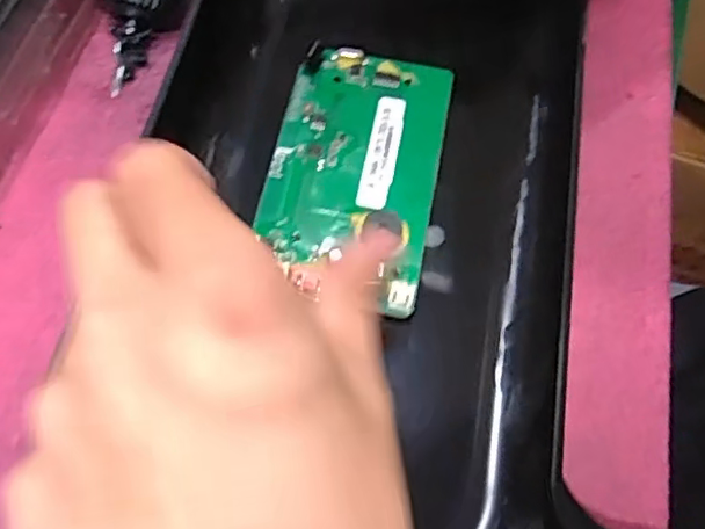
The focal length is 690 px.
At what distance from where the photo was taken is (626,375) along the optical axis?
233 millimetres

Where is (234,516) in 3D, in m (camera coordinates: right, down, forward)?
(-0.020, 0.044, 0.118)

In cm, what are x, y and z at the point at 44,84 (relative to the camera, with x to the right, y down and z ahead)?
(-12.3, -7.2, 27.1)

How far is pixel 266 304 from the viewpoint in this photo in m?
0.129

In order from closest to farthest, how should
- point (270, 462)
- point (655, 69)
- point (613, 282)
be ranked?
point (270, 462) < point (613, 282) < point (655, 69)

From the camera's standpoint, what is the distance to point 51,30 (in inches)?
10.64

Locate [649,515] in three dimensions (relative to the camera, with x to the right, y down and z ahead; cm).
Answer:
(9.2, 7.8, 21.4)

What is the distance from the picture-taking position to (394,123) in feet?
0.865

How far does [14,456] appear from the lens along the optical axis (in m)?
0.213

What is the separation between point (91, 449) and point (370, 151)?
16.1 centimetres

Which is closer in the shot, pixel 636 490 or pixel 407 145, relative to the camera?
pixel 636 490

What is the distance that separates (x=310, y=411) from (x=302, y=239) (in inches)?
4.67

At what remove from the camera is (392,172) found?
0.836ft

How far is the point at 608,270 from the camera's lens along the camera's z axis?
0.249 meters

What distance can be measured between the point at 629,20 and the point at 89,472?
283 mm

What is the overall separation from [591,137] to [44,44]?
0.220 meters

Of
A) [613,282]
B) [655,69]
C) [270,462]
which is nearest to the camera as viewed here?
[270,462]

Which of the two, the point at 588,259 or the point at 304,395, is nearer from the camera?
the point at 304,395

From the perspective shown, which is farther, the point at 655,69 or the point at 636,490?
the point at 655,69

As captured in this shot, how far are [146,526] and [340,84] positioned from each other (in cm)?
19.3

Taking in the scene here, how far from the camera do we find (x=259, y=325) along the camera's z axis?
12.7cm

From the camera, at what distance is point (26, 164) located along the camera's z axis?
0.853 feet

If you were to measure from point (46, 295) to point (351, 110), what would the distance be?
131 millimetres
